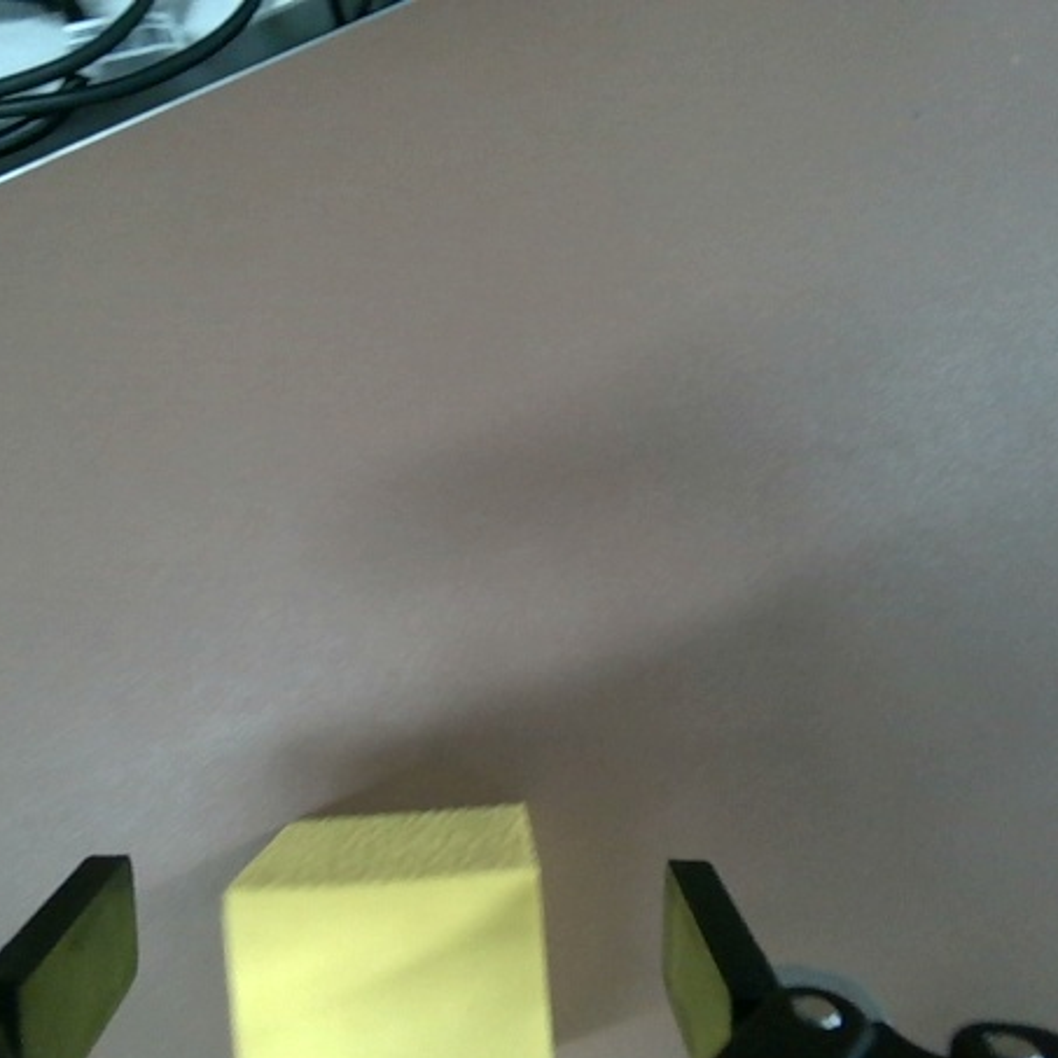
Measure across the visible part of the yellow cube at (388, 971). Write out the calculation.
Real size ≈ 6.0 cm
Endpoints: (227, 983), (544, 961)
Size in pixels = √((544 - 227)² + (983 - 961)²) = 318 px
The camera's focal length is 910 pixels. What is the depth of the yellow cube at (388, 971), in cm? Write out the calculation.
Distance = focal length × real size / size in pixels = 910 × 6.0 / 318 = 17.2 cm
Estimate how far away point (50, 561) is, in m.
0.236
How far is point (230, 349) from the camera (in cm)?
23.8
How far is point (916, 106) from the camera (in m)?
0.236
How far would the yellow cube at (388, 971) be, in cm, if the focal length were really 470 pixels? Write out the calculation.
Distance = focal length × real size / size in pixels = 470 × 6.0 / 318 = 8.9 cm
